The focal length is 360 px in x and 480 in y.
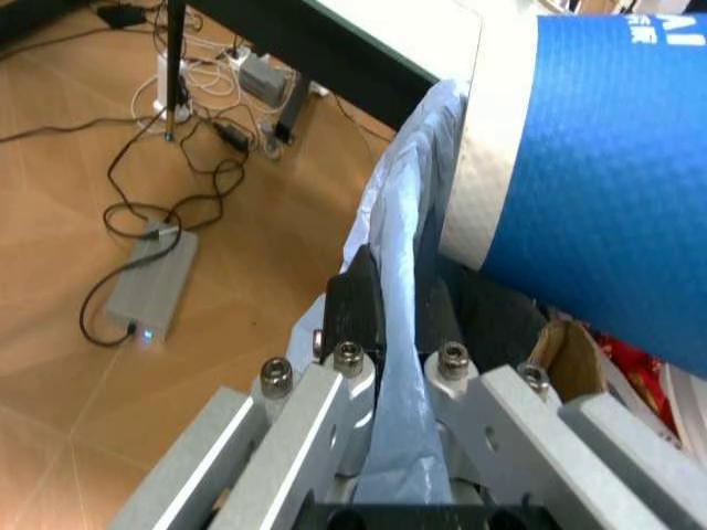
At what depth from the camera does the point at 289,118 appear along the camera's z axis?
1295mm

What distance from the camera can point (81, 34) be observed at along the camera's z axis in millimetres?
1309

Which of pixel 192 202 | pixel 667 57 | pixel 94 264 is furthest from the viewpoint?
pixel 192 202

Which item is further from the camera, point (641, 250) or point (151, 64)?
point (151, 64)

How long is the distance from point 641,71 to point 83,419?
91.2 centimetres

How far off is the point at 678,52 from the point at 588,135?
0.025 meters

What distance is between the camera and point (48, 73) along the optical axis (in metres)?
1.150

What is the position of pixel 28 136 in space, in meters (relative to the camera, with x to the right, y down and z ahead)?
(-0.907, -0.268, 1.001)

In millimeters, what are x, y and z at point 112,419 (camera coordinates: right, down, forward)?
(-492, 241, 730)

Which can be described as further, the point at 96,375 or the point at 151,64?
the point at 151,64

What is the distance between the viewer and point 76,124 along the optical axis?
3.578 feet

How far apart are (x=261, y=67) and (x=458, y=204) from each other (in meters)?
1.637

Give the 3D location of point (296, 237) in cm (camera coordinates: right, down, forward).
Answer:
(-18.2, -6.5, 120.5)

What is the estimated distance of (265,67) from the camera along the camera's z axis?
155.9 cm

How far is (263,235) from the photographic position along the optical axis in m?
1.151

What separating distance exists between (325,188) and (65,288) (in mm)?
854

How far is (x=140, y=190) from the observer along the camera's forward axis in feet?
3.467

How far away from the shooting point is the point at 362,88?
0.264 meters

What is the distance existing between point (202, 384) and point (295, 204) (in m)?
0.603

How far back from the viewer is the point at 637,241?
8.3 centimetres

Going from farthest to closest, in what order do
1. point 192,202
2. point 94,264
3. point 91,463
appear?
point 192,202, point 94,264, point 91,463

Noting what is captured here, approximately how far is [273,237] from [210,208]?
0.677 ft

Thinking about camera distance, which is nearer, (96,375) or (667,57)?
(667,57)
